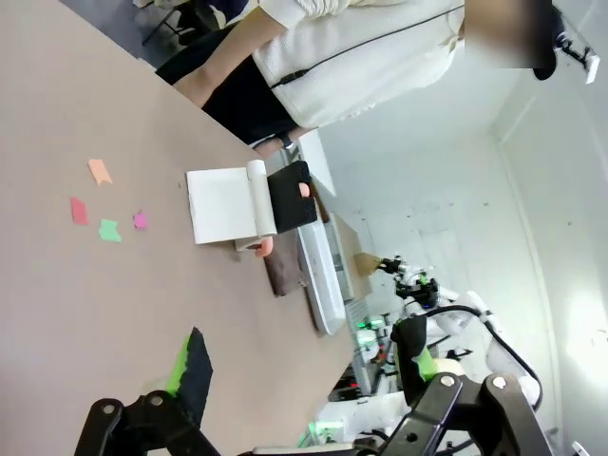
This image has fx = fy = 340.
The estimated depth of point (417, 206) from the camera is 409.9 cm.
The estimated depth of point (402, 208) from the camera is 415.3 cm.
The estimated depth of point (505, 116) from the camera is 351.9 cm.
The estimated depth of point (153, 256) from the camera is 34.5 cm.
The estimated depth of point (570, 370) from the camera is 290.0 cm.
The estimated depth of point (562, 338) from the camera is 305.3 cm.
